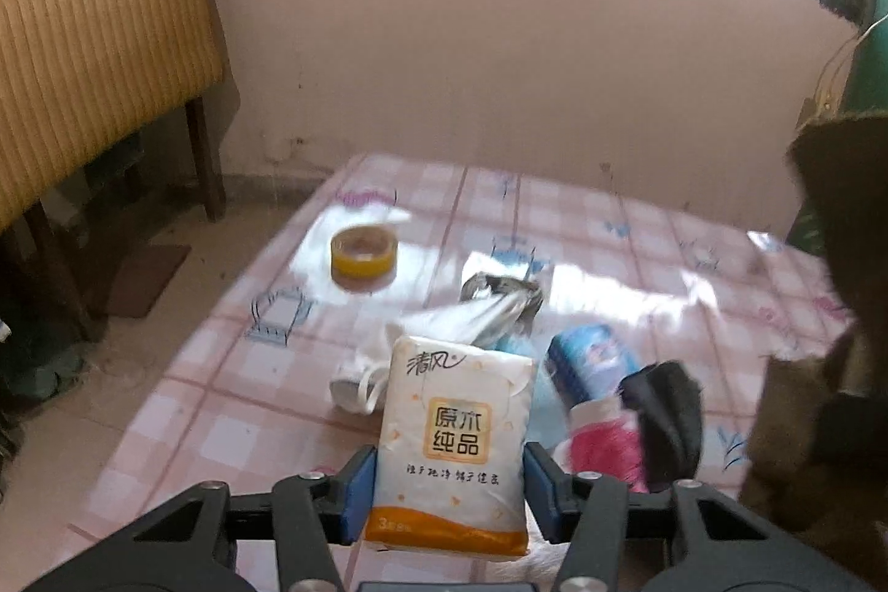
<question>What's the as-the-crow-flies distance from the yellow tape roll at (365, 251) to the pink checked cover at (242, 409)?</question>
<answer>183 mm</answer>
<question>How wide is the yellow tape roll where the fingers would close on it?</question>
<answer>58 mm</answer>
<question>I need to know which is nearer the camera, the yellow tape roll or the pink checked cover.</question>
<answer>the pink checked cover</answer>
